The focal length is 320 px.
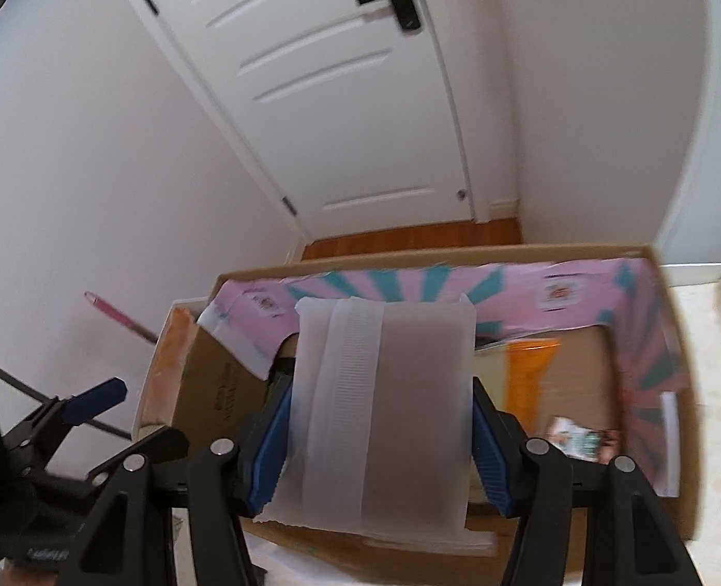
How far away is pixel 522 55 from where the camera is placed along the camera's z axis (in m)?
0.497

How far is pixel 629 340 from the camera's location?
6.10 inches

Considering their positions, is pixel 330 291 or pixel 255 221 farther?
pixel 255 221

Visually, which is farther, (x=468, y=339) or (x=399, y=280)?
(x=399, y=280)

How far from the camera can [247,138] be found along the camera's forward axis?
1.043m

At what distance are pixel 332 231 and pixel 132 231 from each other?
0.918 m

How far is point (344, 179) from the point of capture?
1185 mm

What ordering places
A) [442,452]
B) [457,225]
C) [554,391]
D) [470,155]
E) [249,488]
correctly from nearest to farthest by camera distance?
[249,488]
[442,452]
[554,391]
[470,155]
[457,225]

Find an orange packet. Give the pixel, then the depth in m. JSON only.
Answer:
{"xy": [527, 375], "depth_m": 0.168}

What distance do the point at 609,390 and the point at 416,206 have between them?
1.165 m

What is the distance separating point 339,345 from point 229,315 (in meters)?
0.167

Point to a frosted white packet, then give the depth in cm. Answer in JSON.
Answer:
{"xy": [382, 406], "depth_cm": 10.0}

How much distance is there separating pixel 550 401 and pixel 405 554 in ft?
0.490

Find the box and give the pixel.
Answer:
[646,473]

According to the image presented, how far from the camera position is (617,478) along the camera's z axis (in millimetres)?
51

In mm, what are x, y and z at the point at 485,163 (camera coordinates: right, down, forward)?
(441, -466, 1004)

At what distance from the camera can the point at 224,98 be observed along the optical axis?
890 millimetres

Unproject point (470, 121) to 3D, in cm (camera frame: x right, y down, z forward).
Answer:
(34.7, -55.8, 87.1)

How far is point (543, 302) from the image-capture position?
0.181 m

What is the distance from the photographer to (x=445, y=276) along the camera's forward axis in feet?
0.607
